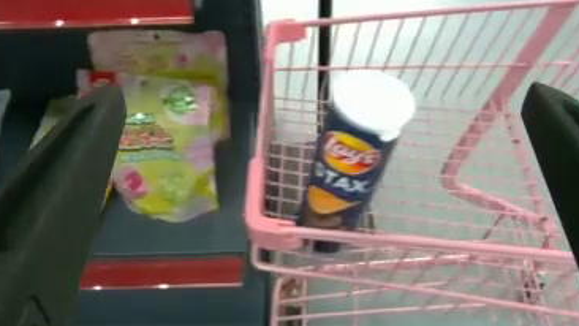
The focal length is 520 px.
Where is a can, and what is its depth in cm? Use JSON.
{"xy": [372, 105], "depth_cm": 41.3}
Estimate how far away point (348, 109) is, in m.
0.407
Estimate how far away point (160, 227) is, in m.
0.686
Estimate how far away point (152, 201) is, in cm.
67.1
